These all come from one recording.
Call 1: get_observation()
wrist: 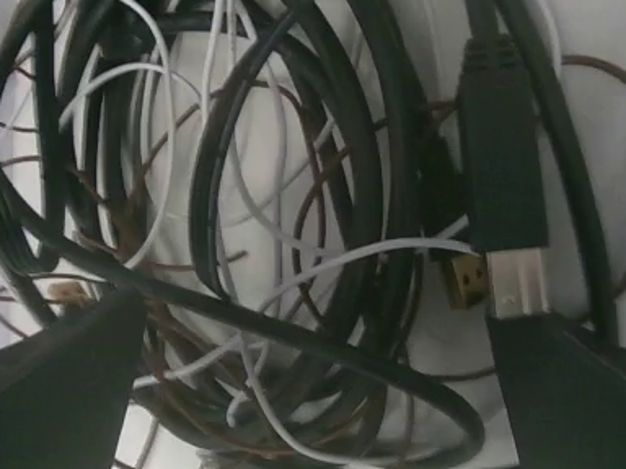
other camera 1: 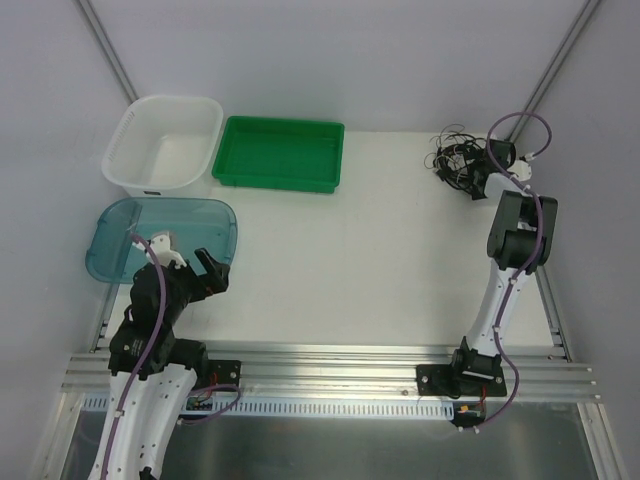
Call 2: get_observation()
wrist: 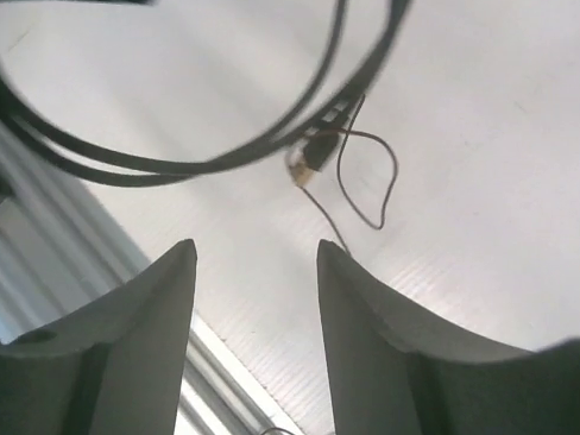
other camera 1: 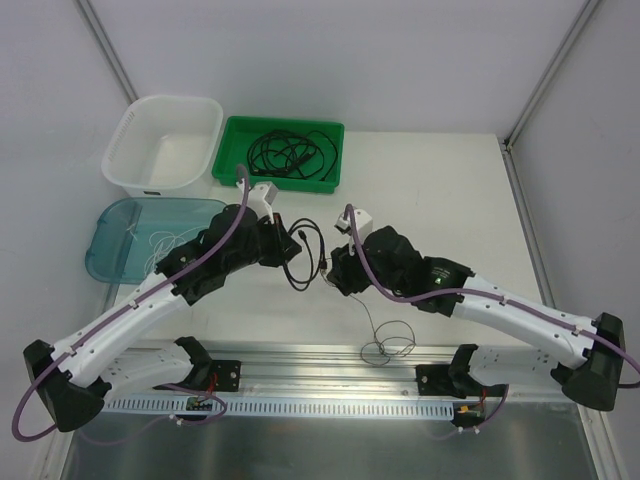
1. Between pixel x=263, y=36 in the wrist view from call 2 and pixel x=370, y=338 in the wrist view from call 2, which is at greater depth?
pixel x=263, y=36 in the wrist view from call 2
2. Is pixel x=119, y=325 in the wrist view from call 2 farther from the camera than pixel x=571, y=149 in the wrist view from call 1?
No.
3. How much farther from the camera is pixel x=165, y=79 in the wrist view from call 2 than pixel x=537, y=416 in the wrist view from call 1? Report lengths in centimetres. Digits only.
24.7
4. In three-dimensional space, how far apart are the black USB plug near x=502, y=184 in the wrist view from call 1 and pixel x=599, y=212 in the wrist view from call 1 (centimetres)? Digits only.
2.7
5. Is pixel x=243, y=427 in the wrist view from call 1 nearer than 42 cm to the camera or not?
Yes.
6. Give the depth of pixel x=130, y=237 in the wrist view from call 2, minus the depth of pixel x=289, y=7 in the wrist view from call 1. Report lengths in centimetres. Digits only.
19.9
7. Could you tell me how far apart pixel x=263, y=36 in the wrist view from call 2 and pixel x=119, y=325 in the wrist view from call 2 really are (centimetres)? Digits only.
32.1
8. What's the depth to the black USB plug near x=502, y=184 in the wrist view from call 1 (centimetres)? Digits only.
12.8
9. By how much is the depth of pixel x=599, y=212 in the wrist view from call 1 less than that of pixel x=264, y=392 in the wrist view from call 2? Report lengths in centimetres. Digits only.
20.0
